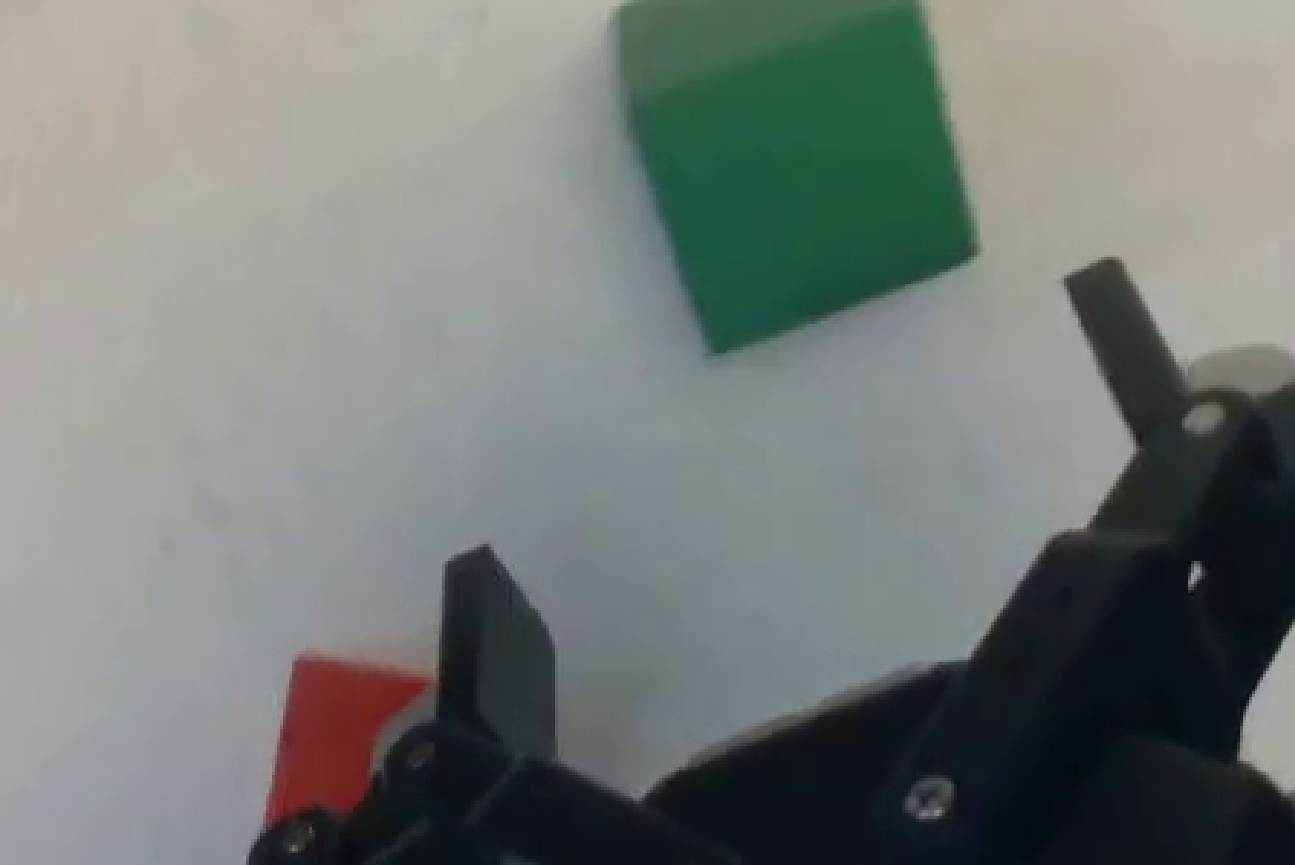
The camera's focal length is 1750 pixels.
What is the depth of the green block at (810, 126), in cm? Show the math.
Real size ≈ 4.9 cm
Opposite edges: (647, 184), (939, 82)
Size in the image = √((939 - 647)² + (184 - 82)²) = 309 px
Depth = focal length × real size / size in the image = 1750 × 4.9 / 309 = 27.8 cm
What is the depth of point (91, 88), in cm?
33.4
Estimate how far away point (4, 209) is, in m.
0.348
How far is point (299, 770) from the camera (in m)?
0.430
